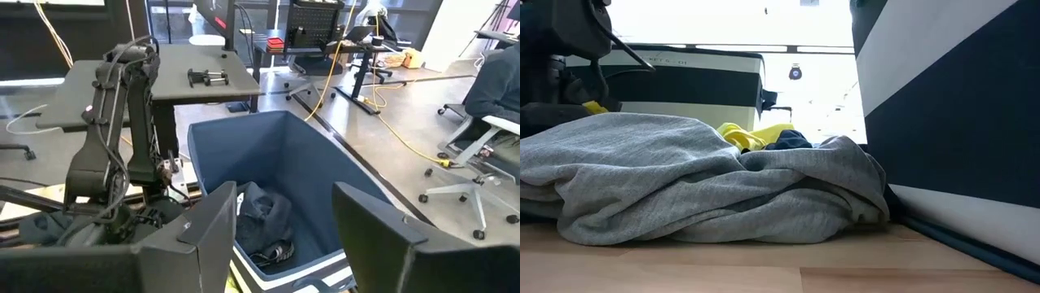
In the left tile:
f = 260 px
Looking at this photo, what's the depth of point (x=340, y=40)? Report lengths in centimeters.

~249 cm.

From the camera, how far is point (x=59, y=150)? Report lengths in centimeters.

~221 cm.

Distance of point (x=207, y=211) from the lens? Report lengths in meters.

~0.08 m.

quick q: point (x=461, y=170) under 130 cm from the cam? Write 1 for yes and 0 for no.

0

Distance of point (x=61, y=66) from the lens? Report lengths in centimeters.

~296 cm.

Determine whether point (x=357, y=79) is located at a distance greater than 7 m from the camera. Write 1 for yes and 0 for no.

0

